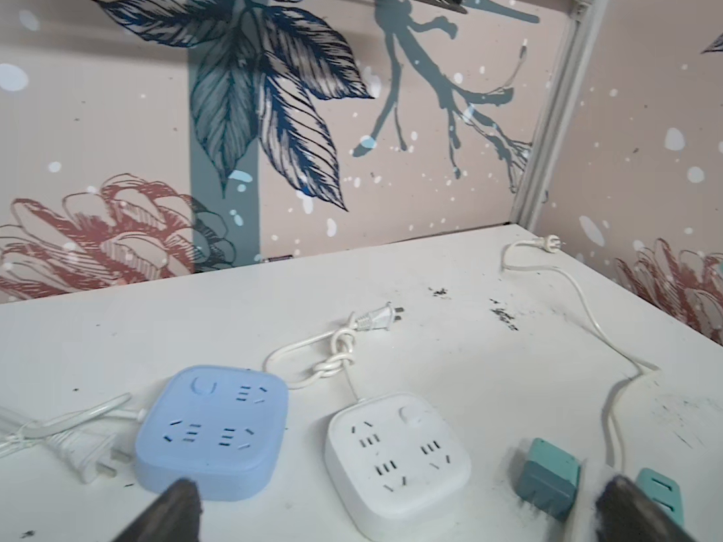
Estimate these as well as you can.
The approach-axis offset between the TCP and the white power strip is 6.7in.
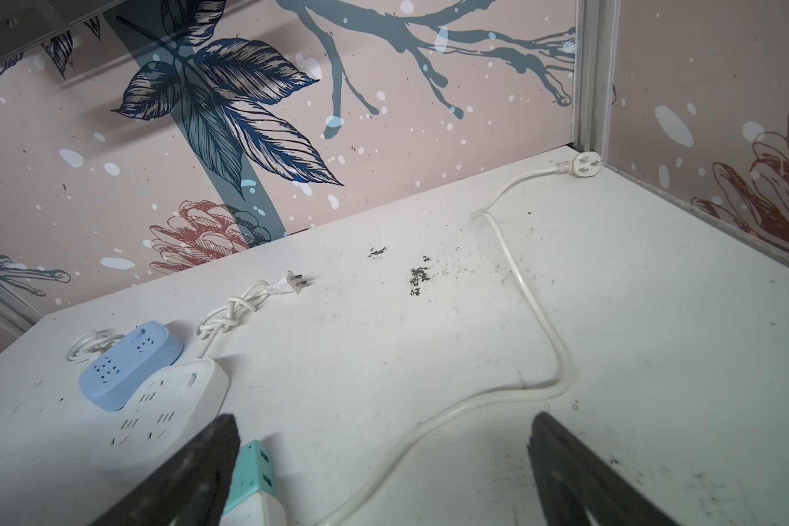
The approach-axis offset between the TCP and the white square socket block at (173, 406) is 5.1in.
